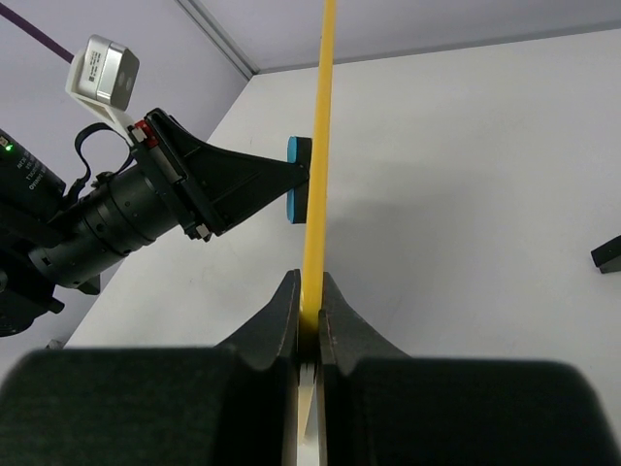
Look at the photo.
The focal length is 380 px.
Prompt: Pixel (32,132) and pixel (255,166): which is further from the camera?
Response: pixel (32,132)

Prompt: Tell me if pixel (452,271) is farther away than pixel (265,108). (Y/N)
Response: N.

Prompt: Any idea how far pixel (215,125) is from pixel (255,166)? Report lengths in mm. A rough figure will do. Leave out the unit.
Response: 635

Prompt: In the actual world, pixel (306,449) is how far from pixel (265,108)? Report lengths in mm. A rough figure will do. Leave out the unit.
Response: 590

